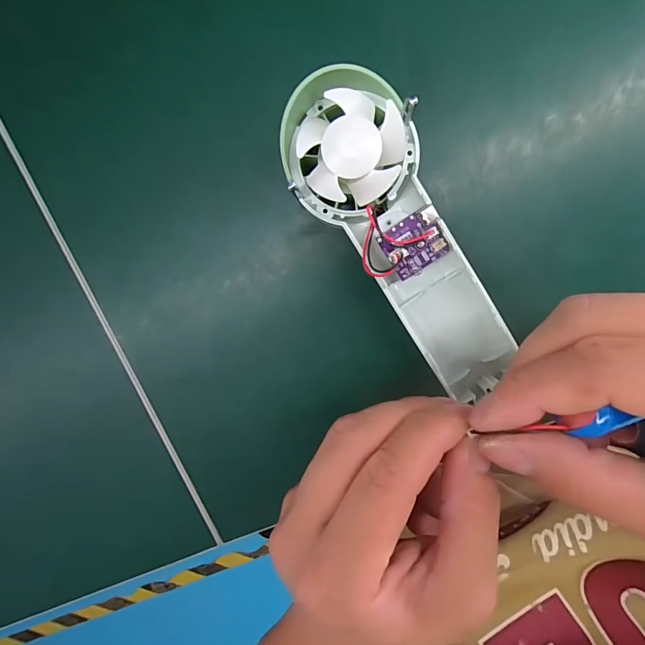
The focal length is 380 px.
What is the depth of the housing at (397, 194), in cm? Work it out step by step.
Edges: (325, 67), (463, 403)
Actual size ≈ 17.2 cm
Apparent size = √((463 - 325)² + (403 - 67)²) = 363 px
Depth = focal length · actual size / apparent size = 380 · 17.2 / 363 = 18.0 cm
